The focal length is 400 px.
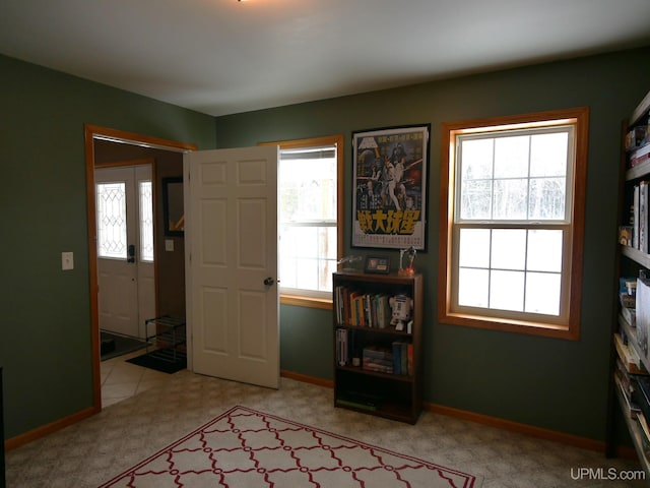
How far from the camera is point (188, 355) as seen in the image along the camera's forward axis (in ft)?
12.5

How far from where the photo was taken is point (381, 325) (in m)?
2.95

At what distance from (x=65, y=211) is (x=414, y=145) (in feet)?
8.28

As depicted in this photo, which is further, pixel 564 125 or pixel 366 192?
pixel 366 192

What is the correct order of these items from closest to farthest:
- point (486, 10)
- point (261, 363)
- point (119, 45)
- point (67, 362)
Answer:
point (486, 10) → point (119, 45) → point (67, 362) → point (261, 363)

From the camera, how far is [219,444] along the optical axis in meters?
2.57

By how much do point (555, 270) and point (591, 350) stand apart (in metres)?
0.53

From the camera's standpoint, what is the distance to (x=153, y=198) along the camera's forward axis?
14.4ft

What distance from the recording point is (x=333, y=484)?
2191mm

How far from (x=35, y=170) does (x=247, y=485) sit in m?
2.34

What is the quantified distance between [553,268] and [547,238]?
0.21 metres

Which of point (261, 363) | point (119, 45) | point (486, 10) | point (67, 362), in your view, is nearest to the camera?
point (486, 10)

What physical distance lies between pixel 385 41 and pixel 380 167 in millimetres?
1046

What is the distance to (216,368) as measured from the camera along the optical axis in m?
3.64

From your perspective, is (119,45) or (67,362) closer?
(119,45)

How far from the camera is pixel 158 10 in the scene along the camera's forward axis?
6.31 feet

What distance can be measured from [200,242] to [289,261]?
832 mm

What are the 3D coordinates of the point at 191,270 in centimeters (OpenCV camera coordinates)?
(-125, 25, 375)

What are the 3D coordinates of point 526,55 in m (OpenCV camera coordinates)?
(1.23, -1.15, 2.44)

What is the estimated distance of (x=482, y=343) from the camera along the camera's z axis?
9.36 feet

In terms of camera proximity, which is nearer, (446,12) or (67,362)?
(446,12)

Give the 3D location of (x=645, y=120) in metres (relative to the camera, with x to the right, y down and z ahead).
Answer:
(1.76, -0.68, 2.20)

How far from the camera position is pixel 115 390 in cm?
339
